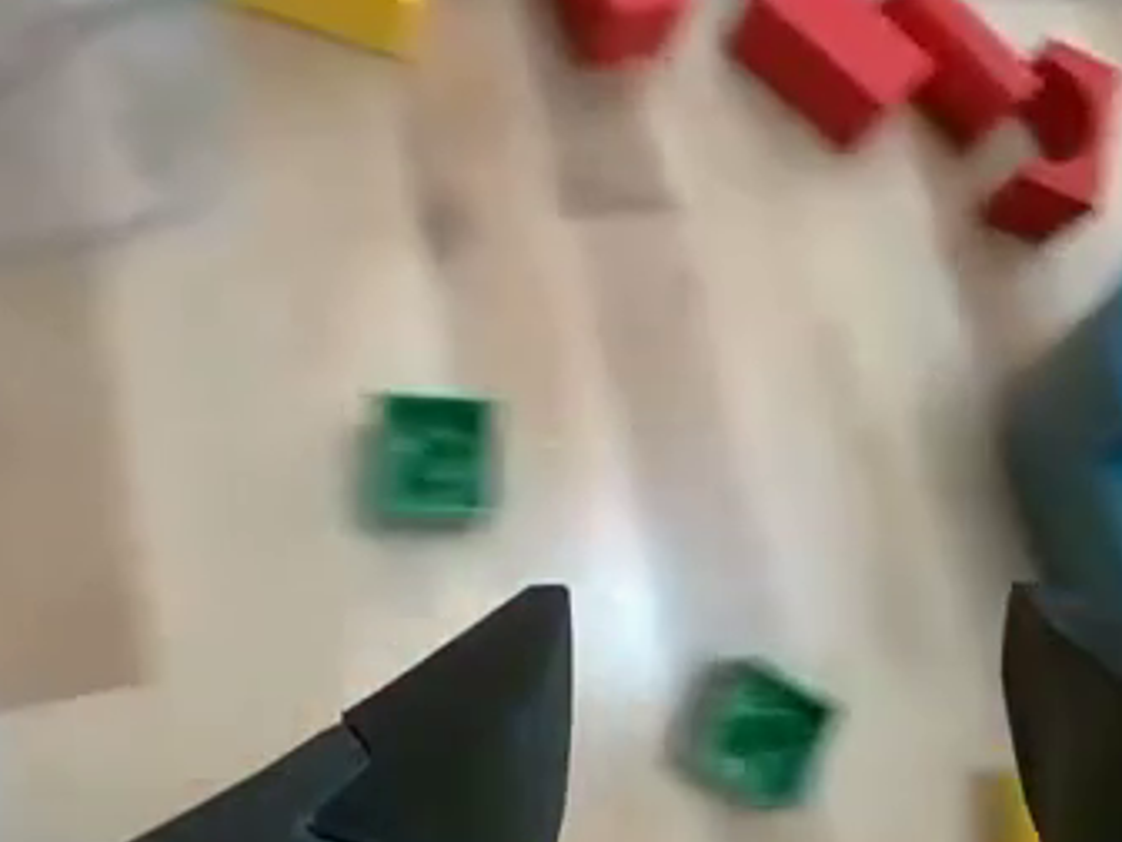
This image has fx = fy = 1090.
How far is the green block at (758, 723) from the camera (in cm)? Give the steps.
True span ≈ 3.7 cm
Edge pixels: (732, 801), (777, 671)
Span in pixels = √((777 − 732)² + (801 − 671)²) = 138 px
Distance = focal length × true span ÷ span in pixels = 1090 × 3.7 ÷ 138 = 29.2 cm
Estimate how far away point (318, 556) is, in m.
0.292
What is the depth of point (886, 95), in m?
0.353
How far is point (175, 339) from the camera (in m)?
0.296
